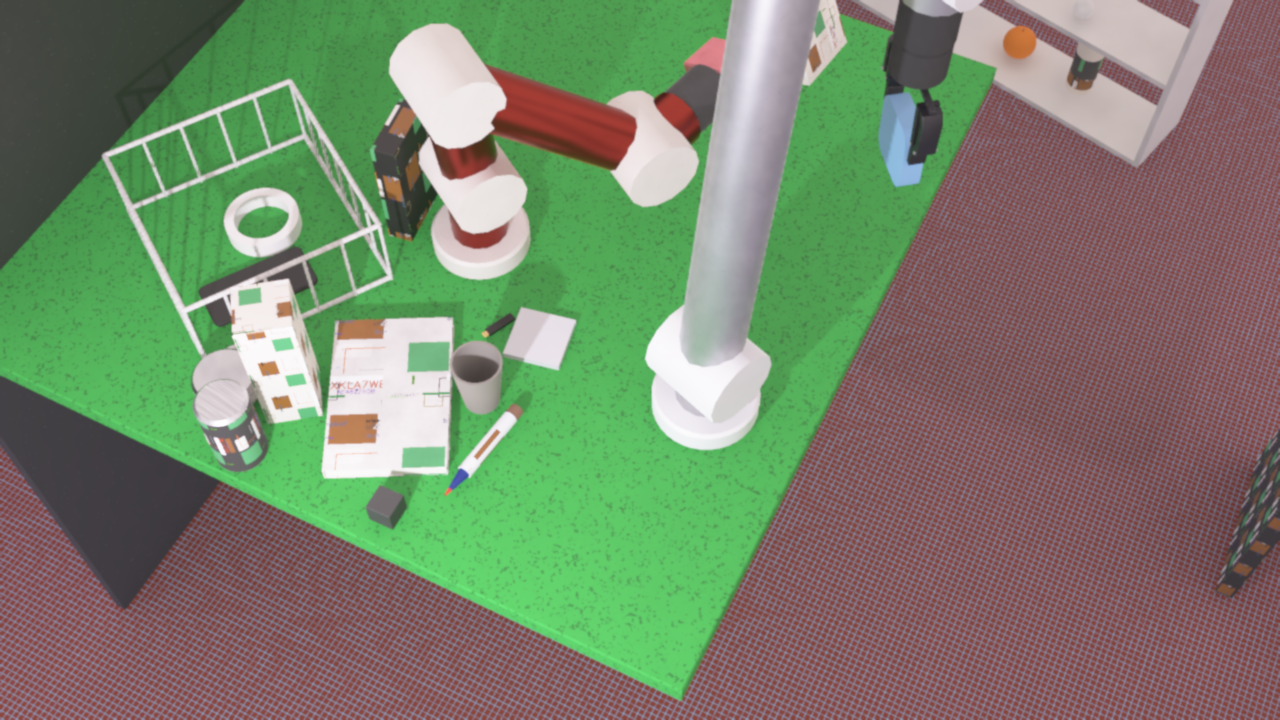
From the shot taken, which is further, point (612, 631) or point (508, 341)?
point (508, 341)

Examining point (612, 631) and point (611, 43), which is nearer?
point (612, 631)

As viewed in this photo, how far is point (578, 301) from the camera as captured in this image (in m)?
2.004

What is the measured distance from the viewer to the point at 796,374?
6.370 feet

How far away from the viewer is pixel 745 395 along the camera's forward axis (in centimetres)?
183.2

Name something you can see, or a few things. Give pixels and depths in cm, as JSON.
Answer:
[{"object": "plug", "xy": [498, 325], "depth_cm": 197.7}, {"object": "tray", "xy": [898, 138], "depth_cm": 179.6}]

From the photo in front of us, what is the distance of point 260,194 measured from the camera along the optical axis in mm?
2073

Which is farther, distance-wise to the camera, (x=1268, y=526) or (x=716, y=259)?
(x=1268, y=526)

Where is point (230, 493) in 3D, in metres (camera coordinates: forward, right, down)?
(2.830, -0.777, 0.253)

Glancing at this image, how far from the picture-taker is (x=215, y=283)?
201.0 centimetres

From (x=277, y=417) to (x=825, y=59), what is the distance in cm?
89.4

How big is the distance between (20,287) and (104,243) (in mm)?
124

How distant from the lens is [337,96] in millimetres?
2205

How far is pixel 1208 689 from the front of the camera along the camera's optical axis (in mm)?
2621

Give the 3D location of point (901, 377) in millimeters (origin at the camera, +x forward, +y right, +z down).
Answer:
(2972, 521, 35)

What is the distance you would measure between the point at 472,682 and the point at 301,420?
0.885 m

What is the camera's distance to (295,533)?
9.136ft

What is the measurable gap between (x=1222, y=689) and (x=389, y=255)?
5.411 feet
